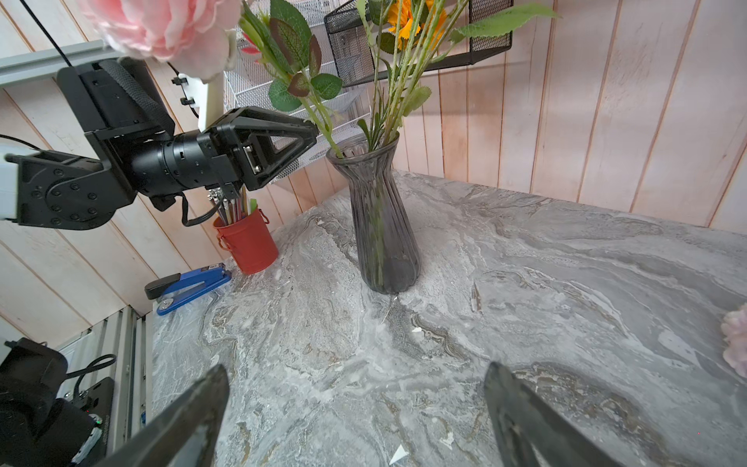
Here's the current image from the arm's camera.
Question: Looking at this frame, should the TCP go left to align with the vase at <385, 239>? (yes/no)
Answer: No

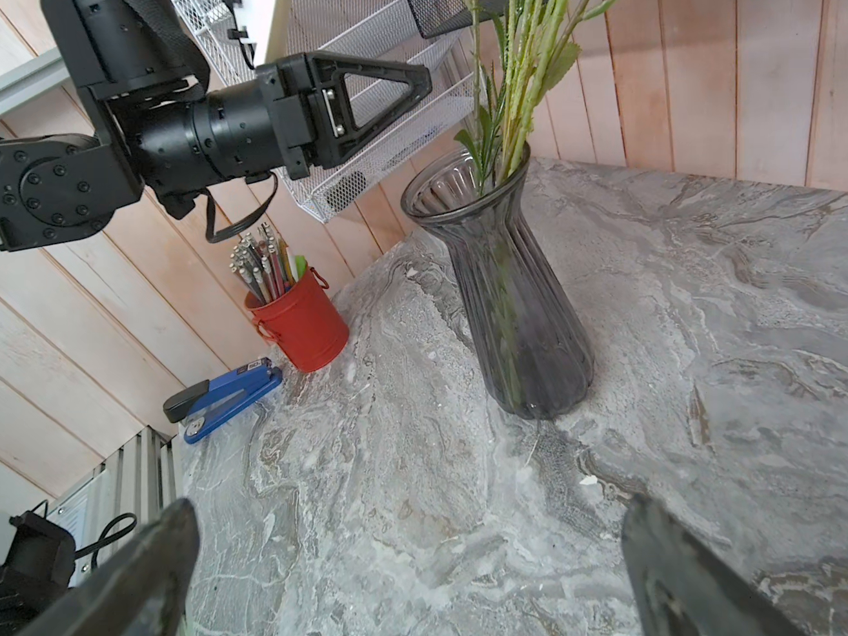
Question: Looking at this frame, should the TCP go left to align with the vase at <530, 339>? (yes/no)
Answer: No

